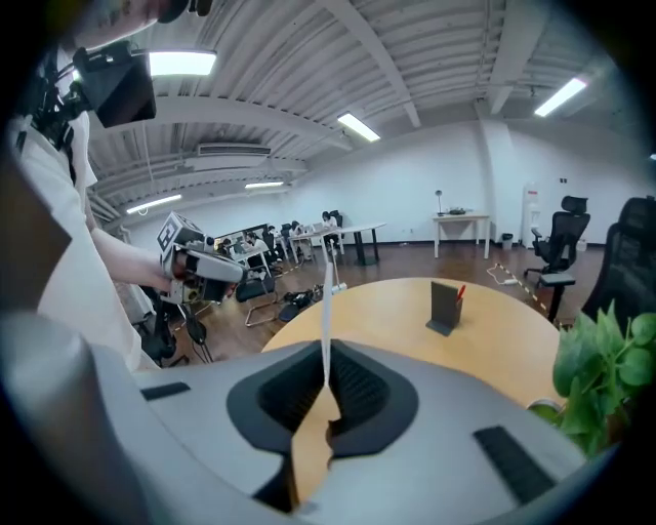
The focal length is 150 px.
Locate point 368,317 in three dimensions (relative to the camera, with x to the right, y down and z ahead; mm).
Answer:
(157, 217, 559)

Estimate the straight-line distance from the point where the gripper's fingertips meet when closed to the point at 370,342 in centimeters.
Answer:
41.7

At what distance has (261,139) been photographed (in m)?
2.605

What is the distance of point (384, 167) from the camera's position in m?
3.271

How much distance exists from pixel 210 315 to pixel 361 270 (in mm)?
3005

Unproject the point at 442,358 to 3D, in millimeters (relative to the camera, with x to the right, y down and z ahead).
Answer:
(302, 257, 310)

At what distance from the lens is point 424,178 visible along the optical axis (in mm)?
2863

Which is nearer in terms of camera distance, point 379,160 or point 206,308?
point 206,308

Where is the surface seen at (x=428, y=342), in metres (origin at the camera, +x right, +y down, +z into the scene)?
(0.295, 0.240, 0.371)

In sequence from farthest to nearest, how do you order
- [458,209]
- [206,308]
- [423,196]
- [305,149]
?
[305,149]
[423,196]
[206,308]
[458,209]

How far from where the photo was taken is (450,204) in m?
2.744

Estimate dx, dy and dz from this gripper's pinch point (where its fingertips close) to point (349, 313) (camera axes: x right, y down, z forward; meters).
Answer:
(0.096, 0.164, 0.506)

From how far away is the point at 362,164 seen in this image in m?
3.551

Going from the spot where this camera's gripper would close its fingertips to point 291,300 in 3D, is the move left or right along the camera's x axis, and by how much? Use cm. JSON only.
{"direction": "left", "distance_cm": 52.0}

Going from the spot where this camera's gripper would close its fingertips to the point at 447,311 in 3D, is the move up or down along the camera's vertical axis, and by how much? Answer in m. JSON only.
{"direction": "down", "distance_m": 0.095}

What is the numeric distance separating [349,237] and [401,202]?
6.089 ft

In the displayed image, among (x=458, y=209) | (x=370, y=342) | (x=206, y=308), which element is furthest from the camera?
(x=206, y=308)

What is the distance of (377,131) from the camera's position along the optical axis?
9.667 ft

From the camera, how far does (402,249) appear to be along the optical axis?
11.309 feet

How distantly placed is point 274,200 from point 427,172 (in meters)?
5.258

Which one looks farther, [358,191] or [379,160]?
[358,191]

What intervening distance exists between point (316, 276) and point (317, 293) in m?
0.831

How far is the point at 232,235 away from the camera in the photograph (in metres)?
4.854

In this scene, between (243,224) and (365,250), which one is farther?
(243,224)

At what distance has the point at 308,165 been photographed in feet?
14.691

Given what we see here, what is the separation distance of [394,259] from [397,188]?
1771 mm

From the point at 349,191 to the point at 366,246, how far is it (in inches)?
64.51
